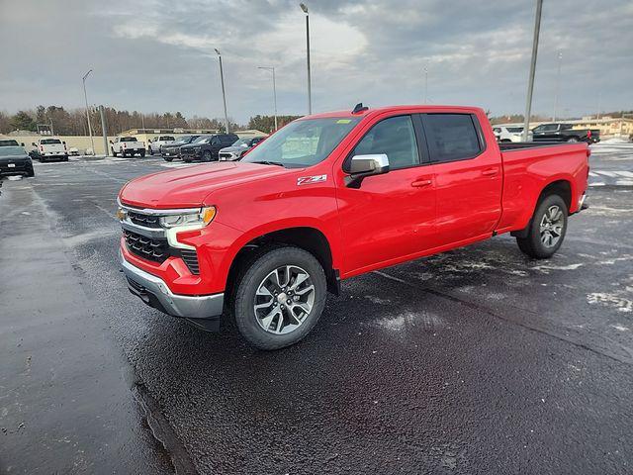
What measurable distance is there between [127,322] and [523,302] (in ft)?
13.4

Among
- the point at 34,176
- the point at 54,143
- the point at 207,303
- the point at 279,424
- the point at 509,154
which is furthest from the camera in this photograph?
the point at 54,143

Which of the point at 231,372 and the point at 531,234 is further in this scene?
the point at 531,234

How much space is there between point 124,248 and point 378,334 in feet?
8.06

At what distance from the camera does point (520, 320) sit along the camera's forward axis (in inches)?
161

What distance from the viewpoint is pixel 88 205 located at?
12.1 meters

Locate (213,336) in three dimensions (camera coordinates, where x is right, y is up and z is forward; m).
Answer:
(-0.95, -0.91, 3.92)

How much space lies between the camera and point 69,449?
98.7 inches

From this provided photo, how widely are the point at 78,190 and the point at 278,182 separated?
15.1 meters

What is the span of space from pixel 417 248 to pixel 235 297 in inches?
80.5

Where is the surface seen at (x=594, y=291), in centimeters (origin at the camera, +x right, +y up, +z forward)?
(311, -60, 479)

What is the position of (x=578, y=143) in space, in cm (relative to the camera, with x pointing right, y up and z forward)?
(365, 130, 598)

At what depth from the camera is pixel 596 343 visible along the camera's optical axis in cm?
361

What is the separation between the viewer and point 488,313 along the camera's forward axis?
14.0 feet

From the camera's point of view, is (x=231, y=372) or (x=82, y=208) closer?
(x=231, y=372)

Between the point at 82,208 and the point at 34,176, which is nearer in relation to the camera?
the point at 82,208

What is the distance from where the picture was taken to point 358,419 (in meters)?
2.73

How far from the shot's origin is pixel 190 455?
2463 mm

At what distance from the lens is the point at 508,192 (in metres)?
5.14

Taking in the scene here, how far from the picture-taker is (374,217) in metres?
3.96

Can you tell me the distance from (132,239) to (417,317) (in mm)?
2768

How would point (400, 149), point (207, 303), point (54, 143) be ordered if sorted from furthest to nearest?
1. point (54, 143)
2. point (400, 149)
3. point (207, 303)

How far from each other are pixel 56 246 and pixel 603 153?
3092 centimetres
